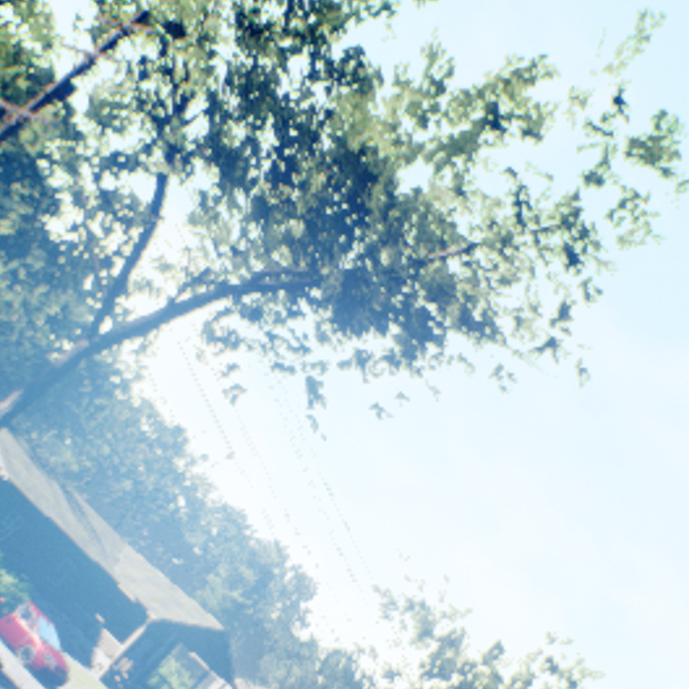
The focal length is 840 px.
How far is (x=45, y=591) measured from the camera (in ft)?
141

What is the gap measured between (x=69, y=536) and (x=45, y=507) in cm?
215

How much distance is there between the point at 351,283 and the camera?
78.3ft

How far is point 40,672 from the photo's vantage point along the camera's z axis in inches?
1034

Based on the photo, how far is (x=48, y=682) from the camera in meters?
27.7

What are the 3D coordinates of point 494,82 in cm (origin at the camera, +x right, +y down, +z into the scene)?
(362, -613, 2290)

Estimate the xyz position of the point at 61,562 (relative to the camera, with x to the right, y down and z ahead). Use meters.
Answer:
(-15.54, 12.05, 43.25)

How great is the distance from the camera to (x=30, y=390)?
22.9 meters

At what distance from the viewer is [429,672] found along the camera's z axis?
5577 centimetres

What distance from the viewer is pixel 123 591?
1864 inches

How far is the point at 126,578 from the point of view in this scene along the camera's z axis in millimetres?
45710

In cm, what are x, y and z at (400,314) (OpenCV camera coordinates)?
(158, -59, 2567)

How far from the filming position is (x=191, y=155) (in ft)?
80.3
